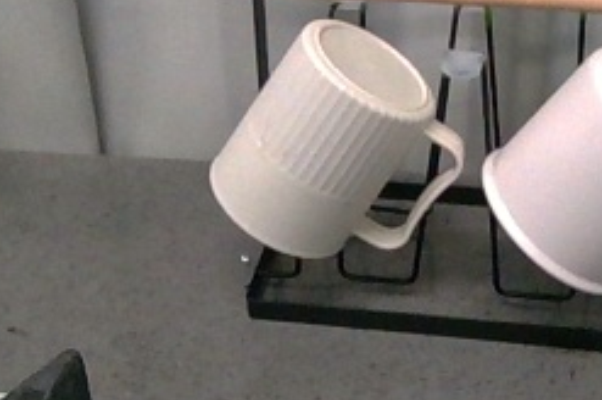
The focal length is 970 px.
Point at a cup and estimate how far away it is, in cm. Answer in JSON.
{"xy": [344, 108], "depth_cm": 44.5}
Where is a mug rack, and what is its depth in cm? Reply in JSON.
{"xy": [456, 281], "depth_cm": 56.6}
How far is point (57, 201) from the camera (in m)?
0.642
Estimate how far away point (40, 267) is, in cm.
58.1
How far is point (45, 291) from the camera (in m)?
0.561
